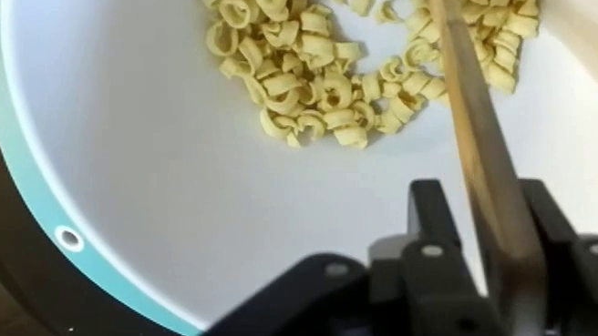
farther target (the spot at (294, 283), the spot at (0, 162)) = the spot at (0, 162)
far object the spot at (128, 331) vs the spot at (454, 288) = the spot at (128, 331)
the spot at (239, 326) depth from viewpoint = 106 mm
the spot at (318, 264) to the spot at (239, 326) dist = 22 mm
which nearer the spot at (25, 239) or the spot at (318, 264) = the spot at (318, 264)
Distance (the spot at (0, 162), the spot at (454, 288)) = 492 mm
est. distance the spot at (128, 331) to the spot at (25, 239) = 114 mm
